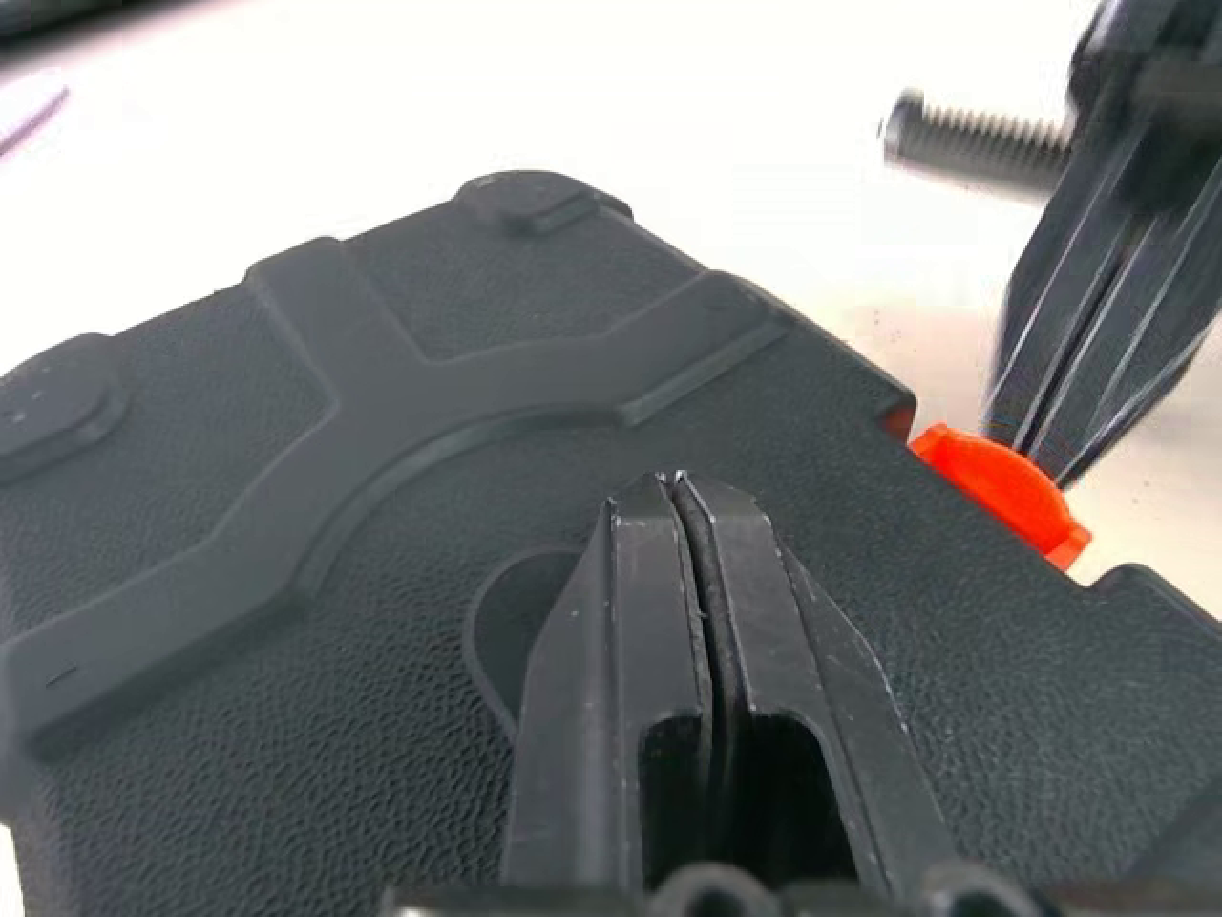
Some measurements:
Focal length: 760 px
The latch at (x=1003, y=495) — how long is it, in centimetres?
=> 2.9cm
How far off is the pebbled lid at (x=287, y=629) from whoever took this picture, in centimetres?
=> 10.1cm
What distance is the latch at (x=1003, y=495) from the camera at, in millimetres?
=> 114mm
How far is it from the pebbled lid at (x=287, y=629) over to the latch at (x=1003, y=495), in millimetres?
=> 106mm
